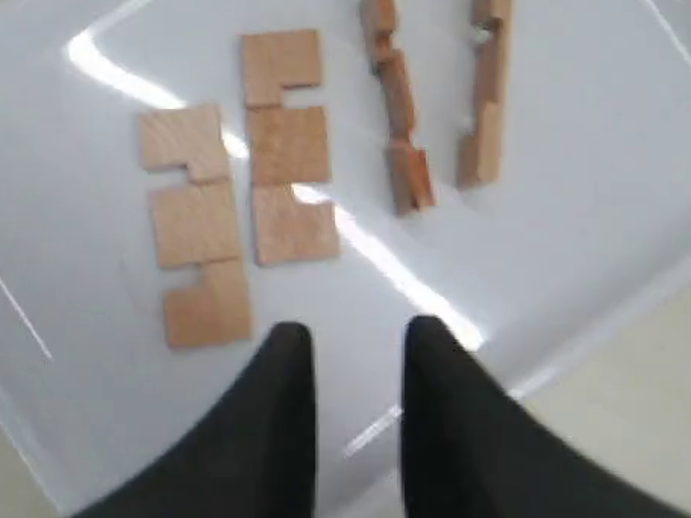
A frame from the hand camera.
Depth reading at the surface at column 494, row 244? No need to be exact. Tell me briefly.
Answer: Looks like 24 cm.
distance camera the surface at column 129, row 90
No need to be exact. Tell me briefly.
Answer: 23 cm.
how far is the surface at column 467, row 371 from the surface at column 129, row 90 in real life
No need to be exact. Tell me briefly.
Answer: Around 17 cm, point to point.
